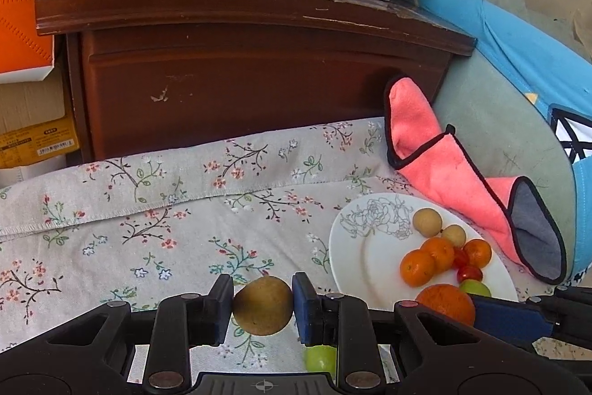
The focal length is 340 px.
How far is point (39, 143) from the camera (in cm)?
36.4
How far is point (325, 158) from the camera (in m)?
0.34
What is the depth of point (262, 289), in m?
0.14
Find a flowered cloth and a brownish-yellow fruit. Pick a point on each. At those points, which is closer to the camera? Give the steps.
Flowered cloth: at (130, 232), depth: about 25.4 cm
Brownish-yellow fruit: at (262, 312), depth: about 13.7 cm
Comparison: 13.7 < 25.4
Closer: brownish-yellow fruit
